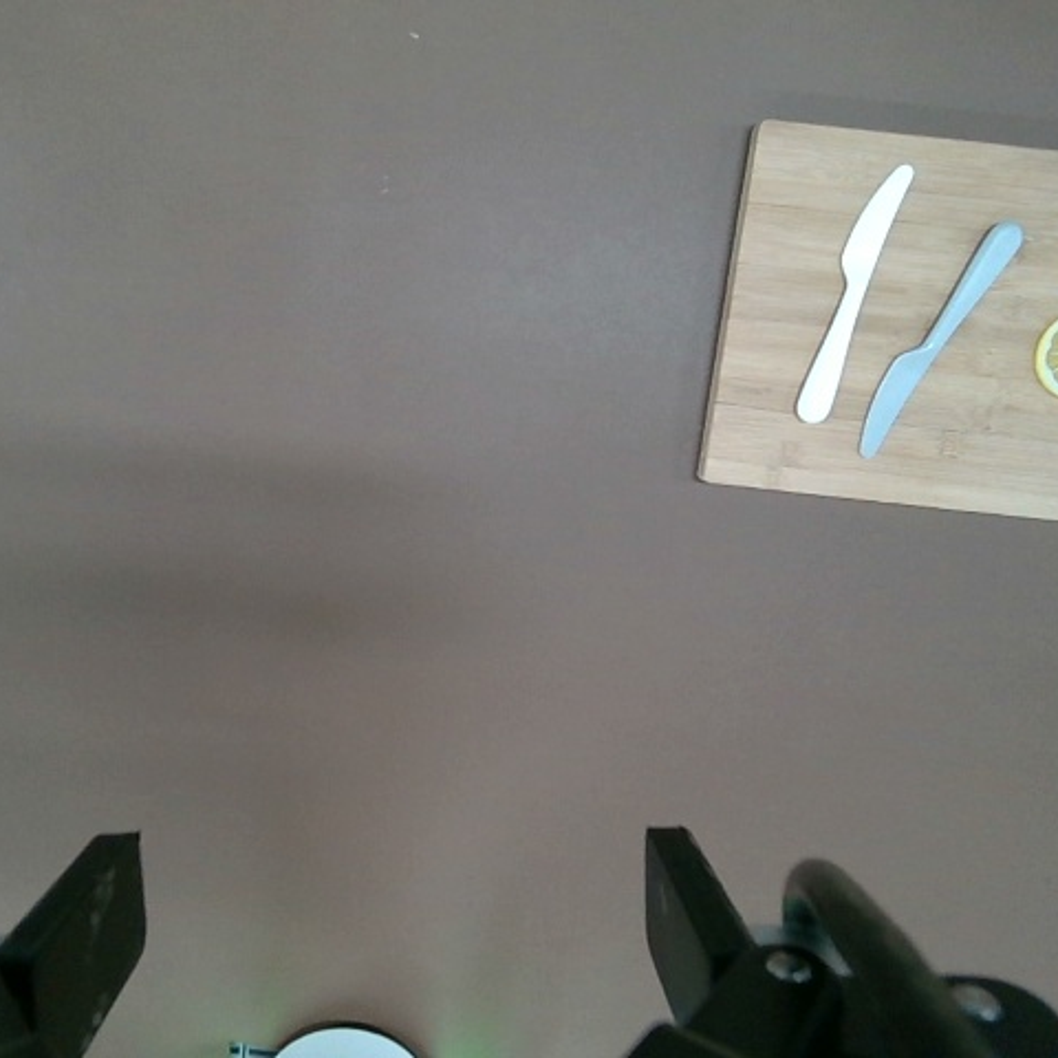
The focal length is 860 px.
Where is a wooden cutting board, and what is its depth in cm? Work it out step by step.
Location: (981, 439)
Edge pixels: (923, 505), (962, 142)
Span in pixels = √((962 - 923)² + (505 - 142)²) = 365 px
Actual span ≈ 24.1 cm
Distance from the camera = focal length × actual span / span in pixels = 860 × 24.1 / 365 = 56.8 cm
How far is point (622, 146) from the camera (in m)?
0.566
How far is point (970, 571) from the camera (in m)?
0.618
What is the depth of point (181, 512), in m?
0.618
